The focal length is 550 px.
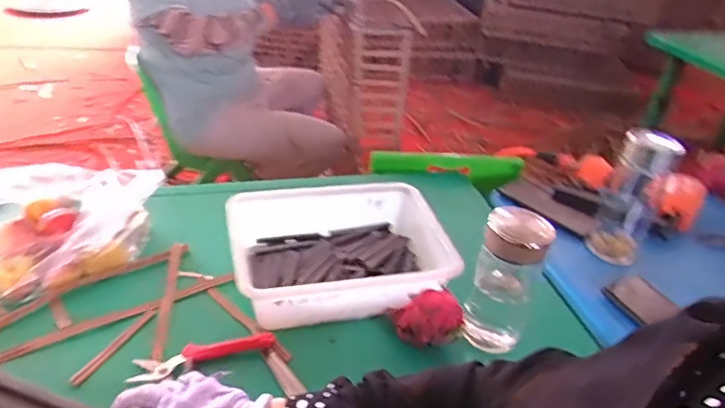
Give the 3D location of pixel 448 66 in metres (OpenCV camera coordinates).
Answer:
(0.414, -0.659, 2.634)

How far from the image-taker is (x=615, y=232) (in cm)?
83.0

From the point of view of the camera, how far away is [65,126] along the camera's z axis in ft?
6.999

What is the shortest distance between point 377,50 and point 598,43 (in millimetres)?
1362

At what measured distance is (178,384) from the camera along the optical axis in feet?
1.476

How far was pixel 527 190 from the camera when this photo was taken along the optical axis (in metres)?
0.955

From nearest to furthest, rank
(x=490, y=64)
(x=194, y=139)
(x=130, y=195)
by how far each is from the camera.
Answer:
1. (x=130, y=195)
2. (x=194, y=139)
3. (x=490, y=64)

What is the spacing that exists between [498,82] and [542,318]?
215.4cm

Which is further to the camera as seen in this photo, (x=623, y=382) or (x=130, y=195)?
(x=130, y=195)

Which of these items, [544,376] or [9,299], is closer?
[544,376]

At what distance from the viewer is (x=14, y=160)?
1.826 meters

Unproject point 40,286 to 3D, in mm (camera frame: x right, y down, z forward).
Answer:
(-382, 98, 651)

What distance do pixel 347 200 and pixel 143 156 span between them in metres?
1.394

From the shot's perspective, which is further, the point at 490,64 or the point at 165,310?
the point at 490,64

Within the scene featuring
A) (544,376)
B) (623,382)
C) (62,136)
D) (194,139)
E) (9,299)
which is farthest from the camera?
(62,136)

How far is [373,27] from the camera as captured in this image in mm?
1391

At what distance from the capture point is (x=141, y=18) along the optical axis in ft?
4.197

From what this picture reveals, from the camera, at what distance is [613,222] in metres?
0.862

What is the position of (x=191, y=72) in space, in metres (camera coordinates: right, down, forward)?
(-0.434, -0.333, 1.394)

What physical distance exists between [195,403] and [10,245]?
408 mm

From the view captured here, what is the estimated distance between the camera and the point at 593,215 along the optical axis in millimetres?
905

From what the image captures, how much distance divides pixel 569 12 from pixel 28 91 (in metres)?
2.264

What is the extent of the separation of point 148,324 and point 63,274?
0.420ft
